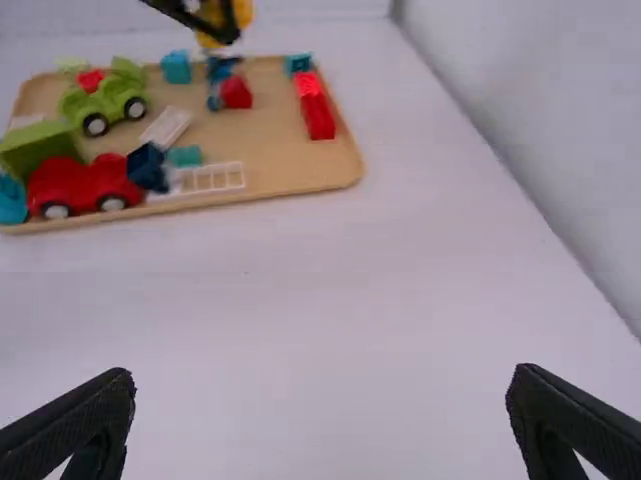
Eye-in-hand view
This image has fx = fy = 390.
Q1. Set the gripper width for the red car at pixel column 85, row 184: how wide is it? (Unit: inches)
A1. Maybe 1.9 inches.

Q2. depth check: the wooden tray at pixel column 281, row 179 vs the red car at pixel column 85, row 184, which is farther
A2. The wooden tray is the farther one.

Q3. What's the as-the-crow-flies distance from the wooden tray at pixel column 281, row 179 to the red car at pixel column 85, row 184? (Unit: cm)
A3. Estimated: 18.9 centimeters.

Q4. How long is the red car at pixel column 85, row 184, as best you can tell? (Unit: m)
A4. That's around 0.095 meters.

